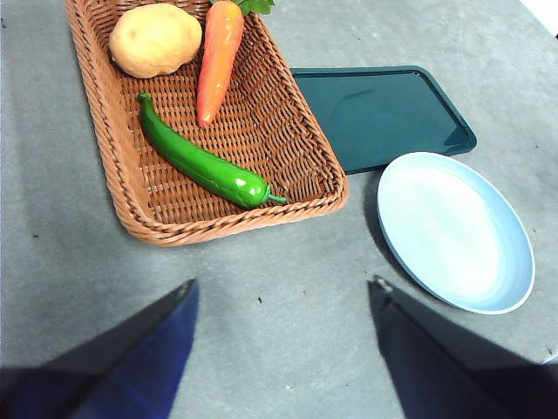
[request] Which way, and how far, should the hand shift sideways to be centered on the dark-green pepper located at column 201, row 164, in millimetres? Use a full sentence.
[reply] The left-right offset of the dark-green pepper located at column 201, row 164 with respect to the end effector is 72 millimetres to the left.
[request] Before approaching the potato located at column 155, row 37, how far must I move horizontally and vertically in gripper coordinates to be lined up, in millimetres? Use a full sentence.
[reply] The sideways and vertical offset from the gripper's axis to the potato located at column 155, row 37 is 122 millimetres to the left and 92 millimetres up.
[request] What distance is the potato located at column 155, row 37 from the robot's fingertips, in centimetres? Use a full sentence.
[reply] The gap from the gripper tips to the potato located at column 155, row 37 is around 32.9 centimetres.
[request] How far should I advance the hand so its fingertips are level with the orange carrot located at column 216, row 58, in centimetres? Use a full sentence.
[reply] The fingertips would draw level with the orange carrot located at column 216, row 58 after a forward move of 31.9 centimetres.
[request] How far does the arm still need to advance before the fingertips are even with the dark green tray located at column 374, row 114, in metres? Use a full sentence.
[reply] Ignoring sideways offset, the dark green tray located at column 374, row 114 is ahead of the fingertips along the tool axis by 0.403 metres.
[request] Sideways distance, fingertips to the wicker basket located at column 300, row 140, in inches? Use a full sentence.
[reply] In the left-right direction, the wicker basket located at column 300, row 140 is displaced from the claw by 0.6 inches to the right.
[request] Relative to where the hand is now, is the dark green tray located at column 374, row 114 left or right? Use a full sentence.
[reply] The side of the gripper that the dark green tray located at column 374, row 114 is on is the right.
